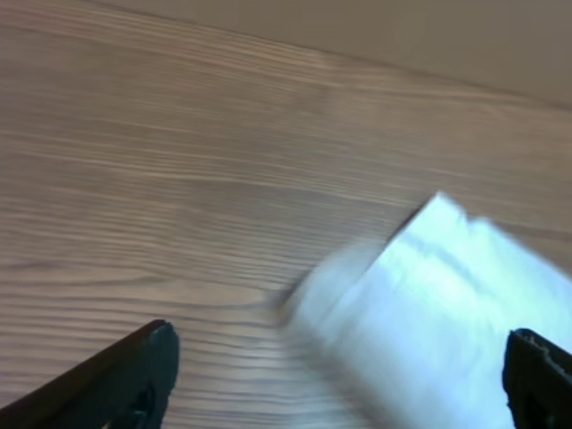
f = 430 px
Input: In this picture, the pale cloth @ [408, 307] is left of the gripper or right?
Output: right
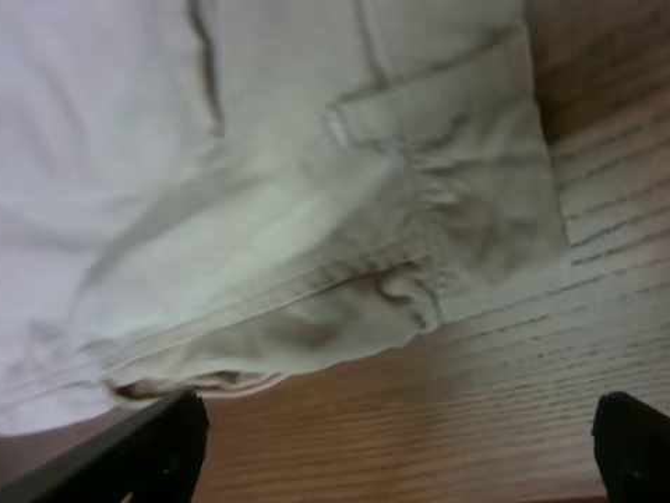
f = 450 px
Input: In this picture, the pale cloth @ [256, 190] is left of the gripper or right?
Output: left
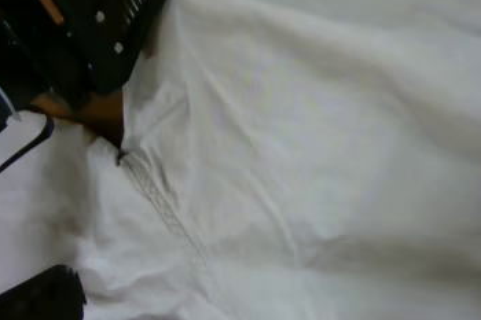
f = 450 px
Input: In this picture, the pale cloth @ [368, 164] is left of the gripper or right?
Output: right
